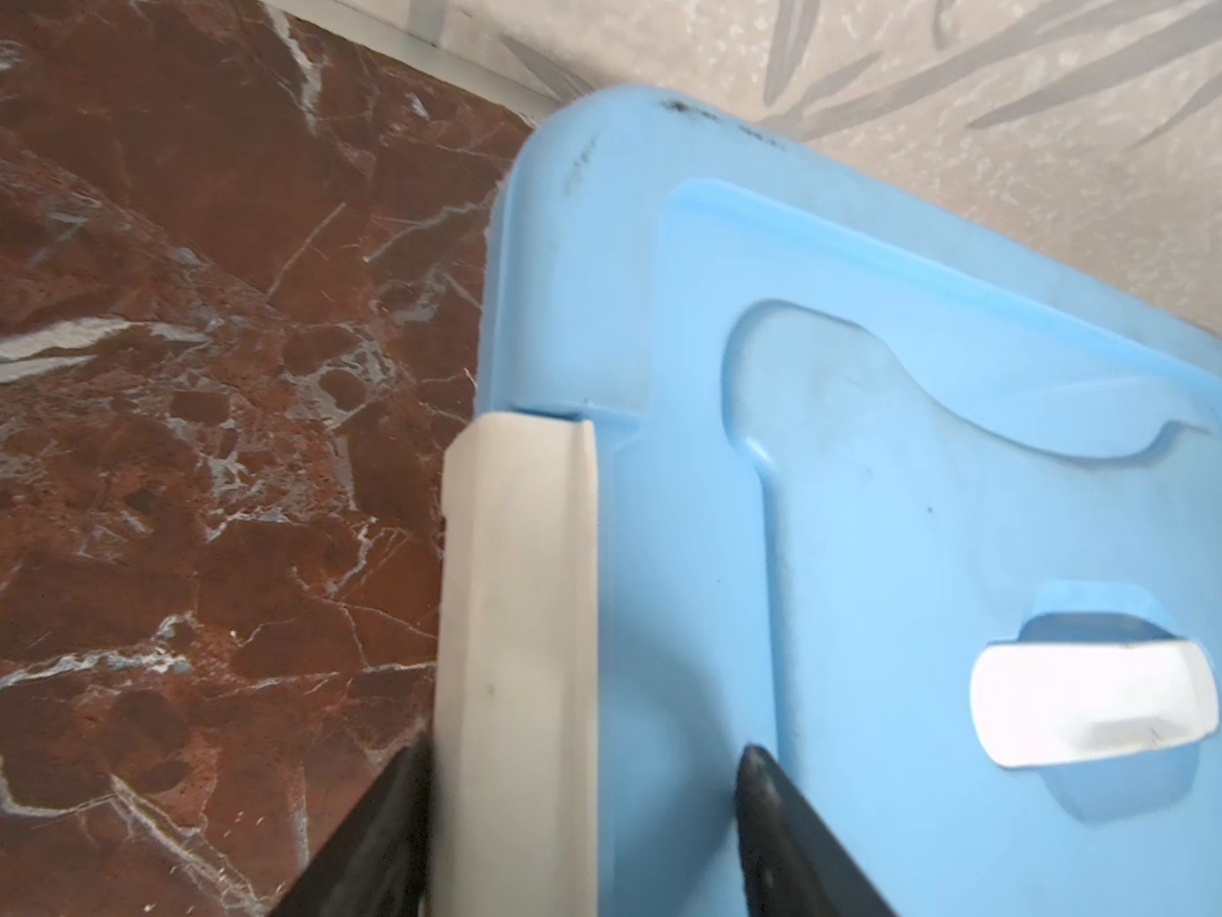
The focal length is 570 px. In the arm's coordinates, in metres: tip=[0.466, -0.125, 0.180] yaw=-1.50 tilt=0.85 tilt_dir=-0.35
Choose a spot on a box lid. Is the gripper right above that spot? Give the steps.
Box lid: at (915, 524)
Spot straight below the gripper: (578, 785)
Error right in the picture ~ 0.080 m
Error up in the picture ~ 0.044 m
Picture right, in the arm's axes = (cos(yaw), sin(yaw)) = (cos(-1.50), sin(-1.50)) = (0.071, -0.997)
Picture up, in the arm's axes = (-sin(yaw), cos(yaw)) = (0.997, 0.071)
Move = error right * picture right + error up * picture up = 0.080 * (0.071, -0.997) + 0.044 * (0.997, 0.071) = (0.050, -0.077) m
New position = tip + move = (0.466, -0.125) + (0.050, -0.077) = (0.516, -0.202) m
Distance to move = sqrt(0.050**2 + (-0.077)**2) = 0.092 m
Lined up (within 0.02 m)? 0.092 >= 0.02, so no
